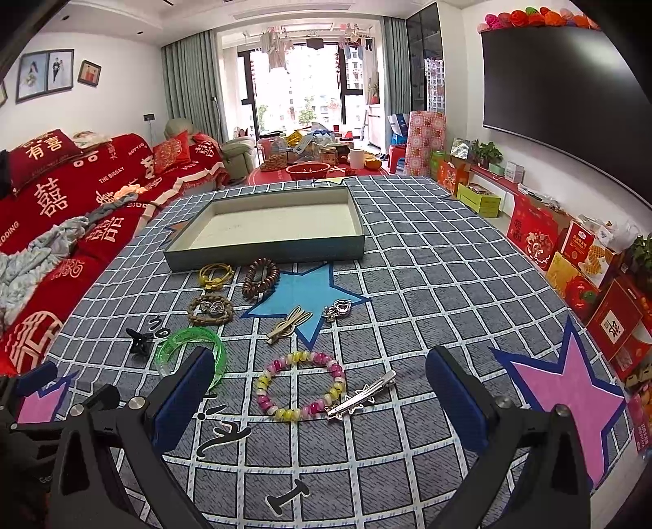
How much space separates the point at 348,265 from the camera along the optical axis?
1.037 ft

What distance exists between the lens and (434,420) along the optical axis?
15.4 cm

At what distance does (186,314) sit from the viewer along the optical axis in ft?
0.872

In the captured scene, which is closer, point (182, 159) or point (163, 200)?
point (163, 200)

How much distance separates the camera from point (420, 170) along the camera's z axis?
242.8 cm

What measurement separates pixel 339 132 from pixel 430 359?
1.875m

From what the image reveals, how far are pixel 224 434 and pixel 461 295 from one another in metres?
0.280

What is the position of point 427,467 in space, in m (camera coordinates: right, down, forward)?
(0.075, 0.133, 0.125)

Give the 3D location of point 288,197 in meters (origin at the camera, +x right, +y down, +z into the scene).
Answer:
(-0.062, -0.161, 0.484)

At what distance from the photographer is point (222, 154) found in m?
2.230

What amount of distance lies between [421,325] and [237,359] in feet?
0.592

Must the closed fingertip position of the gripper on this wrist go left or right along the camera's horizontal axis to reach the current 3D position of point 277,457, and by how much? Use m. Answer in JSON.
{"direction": "left", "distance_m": 0.031}

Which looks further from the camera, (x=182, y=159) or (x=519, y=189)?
(x=182, y=159)

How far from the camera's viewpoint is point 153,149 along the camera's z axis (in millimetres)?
1851

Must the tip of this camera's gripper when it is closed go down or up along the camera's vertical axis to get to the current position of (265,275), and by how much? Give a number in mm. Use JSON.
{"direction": "up", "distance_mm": 40}

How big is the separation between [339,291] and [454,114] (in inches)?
114.95

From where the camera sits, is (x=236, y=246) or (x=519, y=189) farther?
(x=519, y=189)

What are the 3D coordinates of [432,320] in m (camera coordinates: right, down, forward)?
(0.116, 0.043, 0.235)

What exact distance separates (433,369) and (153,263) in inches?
17.37

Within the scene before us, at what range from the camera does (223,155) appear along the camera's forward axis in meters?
2.243

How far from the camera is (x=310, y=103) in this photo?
392.9cm

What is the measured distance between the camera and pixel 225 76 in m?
2.637

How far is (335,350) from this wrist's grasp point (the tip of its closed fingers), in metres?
0.095

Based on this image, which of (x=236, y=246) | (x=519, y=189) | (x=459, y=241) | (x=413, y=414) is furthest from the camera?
(x=519, y=189)

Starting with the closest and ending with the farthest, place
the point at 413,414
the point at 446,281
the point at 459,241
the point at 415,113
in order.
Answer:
the point at 413,414, the point at 446,281, the point at 459,241, the point at 415,113

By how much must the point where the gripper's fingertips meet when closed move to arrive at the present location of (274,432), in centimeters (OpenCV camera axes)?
(-3.4, 7.8, 2.9)

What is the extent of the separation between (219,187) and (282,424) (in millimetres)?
2568
